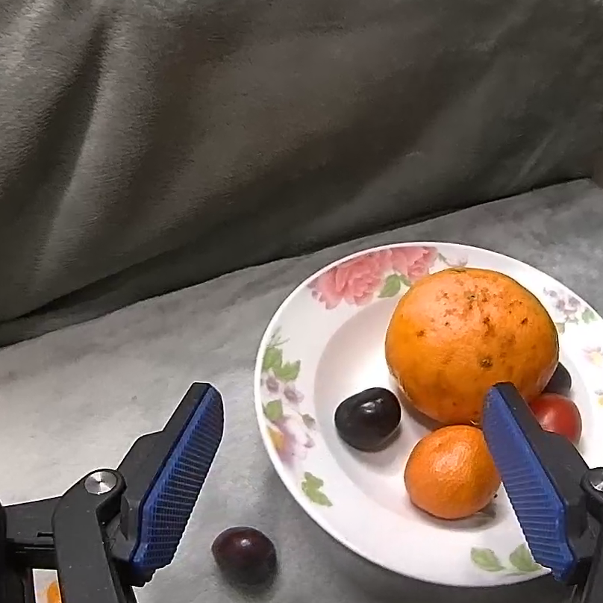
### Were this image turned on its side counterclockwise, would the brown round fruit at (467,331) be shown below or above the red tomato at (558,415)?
Below.

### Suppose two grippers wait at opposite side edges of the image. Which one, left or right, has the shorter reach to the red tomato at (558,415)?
Right.

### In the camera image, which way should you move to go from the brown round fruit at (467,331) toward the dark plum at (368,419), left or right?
Left.

